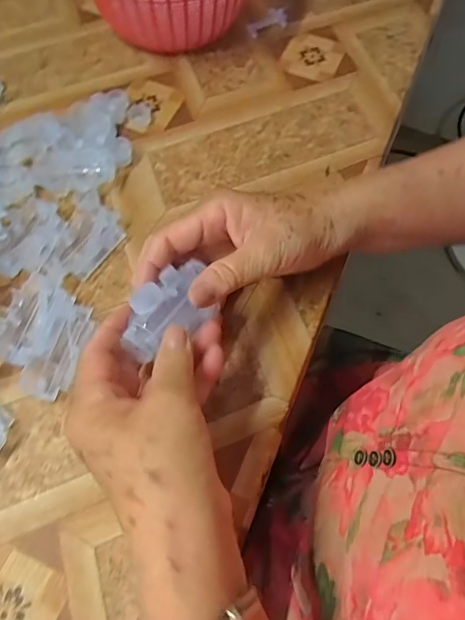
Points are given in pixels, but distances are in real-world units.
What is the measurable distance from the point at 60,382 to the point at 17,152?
0.225 m

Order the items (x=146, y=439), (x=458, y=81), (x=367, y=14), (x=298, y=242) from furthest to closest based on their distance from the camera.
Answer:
(x=458, y=81) > (x=367, y=14) > (x=298, y=242) > (x=146, y=439)

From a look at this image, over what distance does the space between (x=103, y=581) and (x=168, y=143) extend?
1.163 feet

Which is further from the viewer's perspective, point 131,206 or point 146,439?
point 131,206

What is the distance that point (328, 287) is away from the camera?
35.1 cm

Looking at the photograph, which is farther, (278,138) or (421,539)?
(278,138)

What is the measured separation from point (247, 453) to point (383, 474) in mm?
84

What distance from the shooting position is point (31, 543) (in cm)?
26.4

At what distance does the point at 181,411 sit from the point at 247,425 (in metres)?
0.102

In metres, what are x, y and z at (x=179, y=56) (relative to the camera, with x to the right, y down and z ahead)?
(-0.055, -0.262, 0.488)

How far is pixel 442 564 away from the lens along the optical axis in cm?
20.2

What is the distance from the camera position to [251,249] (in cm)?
27.6

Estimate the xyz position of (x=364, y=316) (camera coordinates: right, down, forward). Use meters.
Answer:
(0.353, 0.024, 1.218)

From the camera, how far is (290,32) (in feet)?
1.680

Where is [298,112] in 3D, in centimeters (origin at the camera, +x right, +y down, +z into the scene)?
(6.4, -18.9, 45.2)

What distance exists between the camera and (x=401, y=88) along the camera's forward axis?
47.0cm

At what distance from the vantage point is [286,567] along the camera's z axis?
348 millimetres

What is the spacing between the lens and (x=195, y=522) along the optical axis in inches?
7.34

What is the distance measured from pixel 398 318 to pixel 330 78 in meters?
0.859

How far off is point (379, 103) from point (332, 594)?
42.9 centimetres

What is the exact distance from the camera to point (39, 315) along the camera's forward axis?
332 mm

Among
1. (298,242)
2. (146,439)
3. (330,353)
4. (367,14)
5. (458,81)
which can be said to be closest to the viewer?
(146,439)

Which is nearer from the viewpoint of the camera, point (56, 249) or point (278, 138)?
point (56, 249)
